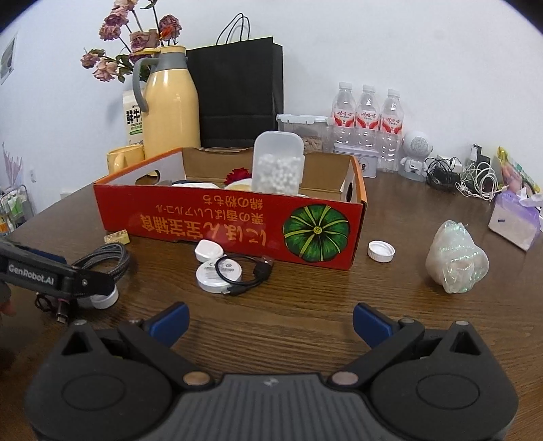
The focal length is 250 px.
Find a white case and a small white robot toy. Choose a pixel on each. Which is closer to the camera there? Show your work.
White case: at (208, 250), depth ≈ 23.9 cm
Small white robot toy: at (415, 156), depth ≈ 54.3 cm
Depths: 23.9 < 54.3
Answer: white case
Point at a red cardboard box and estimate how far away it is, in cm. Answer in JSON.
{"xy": [237, 224], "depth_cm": 23.6}
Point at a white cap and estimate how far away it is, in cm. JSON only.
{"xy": [380, 250], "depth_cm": 25.3}
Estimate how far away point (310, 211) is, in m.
0.210
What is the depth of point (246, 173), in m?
0.397
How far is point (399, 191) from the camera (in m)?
0.462
